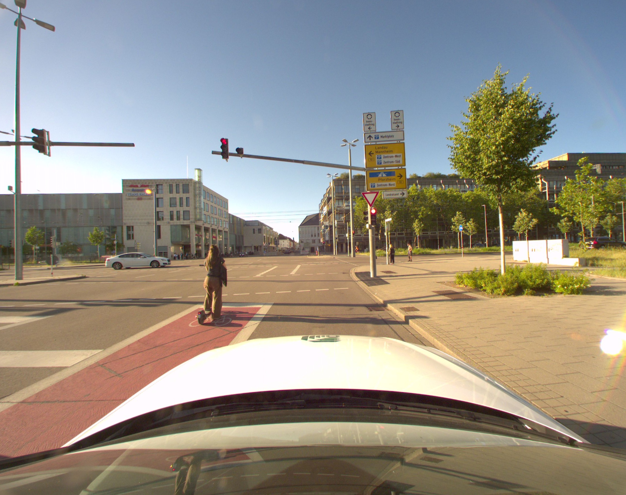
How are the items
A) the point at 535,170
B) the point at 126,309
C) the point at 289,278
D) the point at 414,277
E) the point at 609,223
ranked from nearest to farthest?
the point at 126,309 → the point at 535,170 → the point at 414,277 → the point at 289,278 → the point at 609,223

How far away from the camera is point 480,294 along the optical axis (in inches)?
253

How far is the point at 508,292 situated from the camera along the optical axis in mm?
6161

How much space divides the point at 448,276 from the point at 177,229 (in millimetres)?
67030

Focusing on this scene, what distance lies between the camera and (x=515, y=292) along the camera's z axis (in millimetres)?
6330

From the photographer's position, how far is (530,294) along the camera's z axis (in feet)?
19.3

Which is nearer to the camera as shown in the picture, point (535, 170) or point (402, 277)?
point (535, 170)

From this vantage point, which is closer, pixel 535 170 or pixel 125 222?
pixel 535 170

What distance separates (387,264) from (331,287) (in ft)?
36.1

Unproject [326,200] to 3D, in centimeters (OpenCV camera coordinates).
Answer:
(263, -1338, 6973)

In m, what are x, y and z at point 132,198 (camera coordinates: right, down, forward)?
(-47.67, -12.26, 60.49)

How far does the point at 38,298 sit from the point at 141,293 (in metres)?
2.92

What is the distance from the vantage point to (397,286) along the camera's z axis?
8463 millimetres

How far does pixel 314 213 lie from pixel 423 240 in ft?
165

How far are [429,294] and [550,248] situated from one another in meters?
12.7

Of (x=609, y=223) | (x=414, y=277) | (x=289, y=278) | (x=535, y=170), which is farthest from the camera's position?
(x=609, y=223)

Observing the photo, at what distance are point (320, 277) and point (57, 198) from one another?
270 feet

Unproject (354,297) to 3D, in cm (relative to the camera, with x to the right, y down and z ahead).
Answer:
(111, 153, 707)

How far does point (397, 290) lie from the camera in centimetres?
763

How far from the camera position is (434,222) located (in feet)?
190

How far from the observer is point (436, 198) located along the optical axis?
5407 cm

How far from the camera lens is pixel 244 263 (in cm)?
2376

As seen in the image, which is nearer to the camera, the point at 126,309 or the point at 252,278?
the point at 126,309
